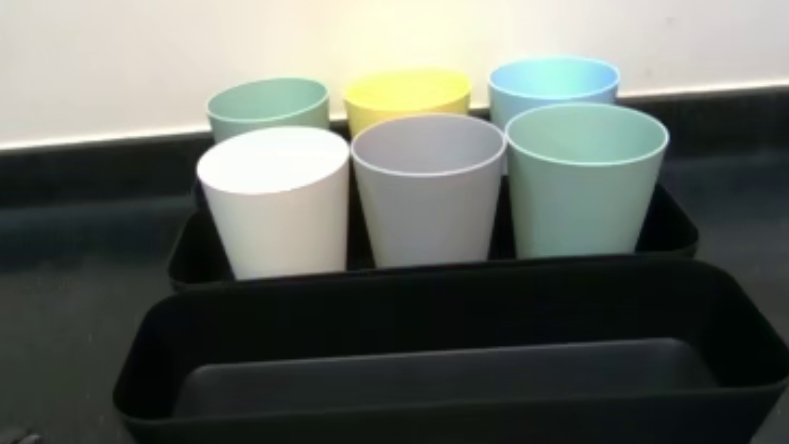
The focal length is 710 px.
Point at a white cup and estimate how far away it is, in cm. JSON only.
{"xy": [289, 232], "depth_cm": 33.3}
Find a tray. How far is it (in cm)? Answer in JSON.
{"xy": [612, 358], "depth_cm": 33.4}
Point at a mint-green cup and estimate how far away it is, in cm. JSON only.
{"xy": [588, 148], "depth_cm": 37.0}
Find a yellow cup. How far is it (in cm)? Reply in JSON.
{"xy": [415, 92], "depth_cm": 46.4}
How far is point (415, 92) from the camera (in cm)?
46.4
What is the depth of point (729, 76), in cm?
48.2
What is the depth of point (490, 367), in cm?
33.7
